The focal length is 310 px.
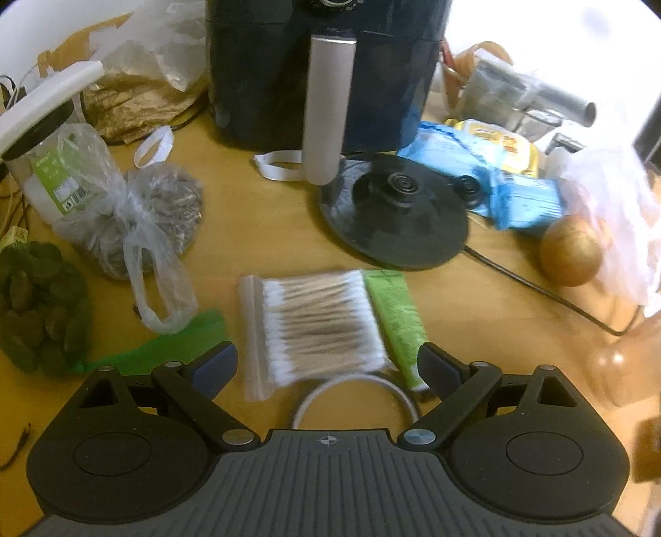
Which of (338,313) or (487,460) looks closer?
(487,460)

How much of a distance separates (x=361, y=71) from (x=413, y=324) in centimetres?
19.8

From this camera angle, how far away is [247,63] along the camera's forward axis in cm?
20.2

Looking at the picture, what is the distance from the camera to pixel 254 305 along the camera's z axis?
188 mm

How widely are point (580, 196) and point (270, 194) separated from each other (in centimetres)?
31.8

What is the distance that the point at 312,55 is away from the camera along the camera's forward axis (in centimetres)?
16.3

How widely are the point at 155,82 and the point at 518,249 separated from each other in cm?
45.3

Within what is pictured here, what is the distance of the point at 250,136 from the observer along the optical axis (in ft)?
0.872

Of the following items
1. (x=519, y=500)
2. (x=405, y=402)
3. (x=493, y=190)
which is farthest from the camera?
(x=493, y=190)

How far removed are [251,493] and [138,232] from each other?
0.204 meters

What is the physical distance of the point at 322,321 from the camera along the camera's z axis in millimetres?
183

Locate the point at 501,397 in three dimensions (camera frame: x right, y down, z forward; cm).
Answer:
(5.3, 3.9, 7.8)

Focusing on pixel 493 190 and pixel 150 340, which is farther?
pixel 493 190

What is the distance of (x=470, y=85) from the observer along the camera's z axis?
260mm

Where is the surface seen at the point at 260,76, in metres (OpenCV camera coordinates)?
(-0.060, -0.165, 0.212)

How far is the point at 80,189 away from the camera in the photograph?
18.5cm

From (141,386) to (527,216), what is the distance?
11.96 inches

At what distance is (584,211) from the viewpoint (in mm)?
231

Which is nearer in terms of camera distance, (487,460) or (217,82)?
(487,460)

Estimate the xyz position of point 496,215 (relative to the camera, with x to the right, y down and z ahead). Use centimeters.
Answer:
(15.2, -5.3, 24.8)

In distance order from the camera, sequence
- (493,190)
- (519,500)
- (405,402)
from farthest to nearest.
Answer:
(493,190) > (405,402) > (519,500)

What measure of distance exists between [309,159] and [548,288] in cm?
24.4

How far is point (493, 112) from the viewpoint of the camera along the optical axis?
10.50 inches
